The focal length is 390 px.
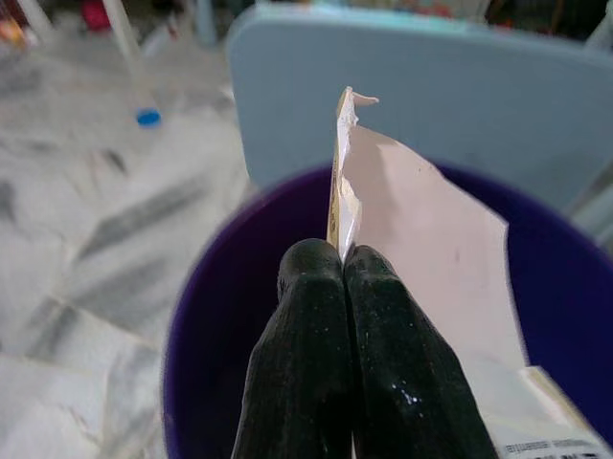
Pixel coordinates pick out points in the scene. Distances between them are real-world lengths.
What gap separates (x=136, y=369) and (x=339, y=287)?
80.6cm

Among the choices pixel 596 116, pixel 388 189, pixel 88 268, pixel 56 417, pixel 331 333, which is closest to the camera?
pixel 331 333

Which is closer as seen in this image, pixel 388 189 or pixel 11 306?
pixel 388 189

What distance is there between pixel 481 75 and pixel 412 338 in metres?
0.316

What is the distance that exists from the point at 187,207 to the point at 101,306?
0.304m

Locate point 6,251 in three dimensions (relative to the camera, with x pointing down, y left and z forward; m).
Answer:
(0.052, 0.708, 0.902)

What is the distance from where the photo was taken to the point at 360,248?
95 millimetres

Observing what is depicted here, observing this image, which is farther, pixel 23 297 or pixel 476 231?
pixel 23 297

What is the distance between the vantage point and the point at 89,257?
89.7cm

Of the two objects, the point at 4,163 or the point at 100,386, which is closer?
the point at 100,386

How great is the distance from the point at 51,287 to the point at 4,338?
4.95 inches

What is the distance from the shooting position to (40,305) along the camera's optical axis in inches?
32.53

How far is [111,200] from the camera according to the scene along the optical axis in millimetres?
999

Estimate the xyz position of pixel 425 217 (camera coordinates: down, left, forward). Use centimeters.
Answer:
(-0.6, -5.6, 18.8)

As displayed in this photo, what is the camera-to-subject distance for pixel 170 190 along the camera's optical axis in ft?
3.359

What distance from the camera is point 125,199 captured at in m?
1.002

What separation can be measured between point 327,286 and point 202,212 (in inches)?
37.58

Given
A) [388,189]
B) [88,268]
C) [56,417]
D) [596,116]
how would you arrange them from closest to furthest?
1. [388,189]
2. [596,116]
3. [56,417]
4. [88,268]

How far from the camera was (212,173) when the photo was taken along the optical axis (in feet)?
3.489

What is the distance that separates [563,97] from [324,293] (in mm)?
340

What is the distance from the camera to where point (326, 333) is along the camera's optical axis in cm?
6.2

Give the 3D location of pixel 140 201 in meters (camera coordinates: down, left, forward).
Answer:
(-0.073, 0.437, 0.999)

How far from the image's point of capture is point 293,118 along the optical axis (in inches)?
14.74
